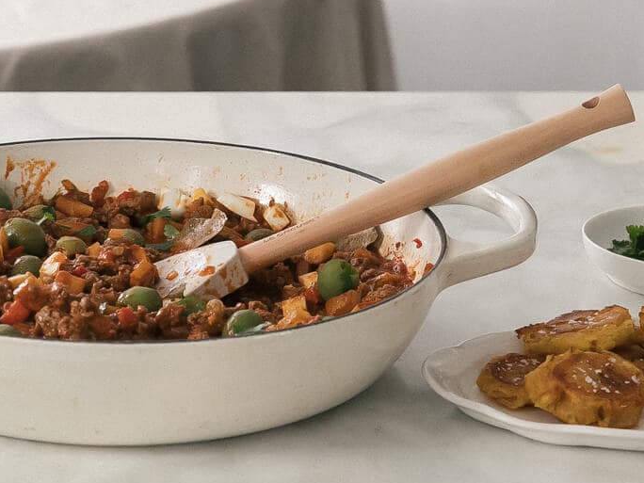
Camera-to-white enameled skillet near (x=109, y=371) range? 102.2 centimeters
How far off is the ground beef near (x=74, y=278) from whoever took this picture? 110.3 centimeters
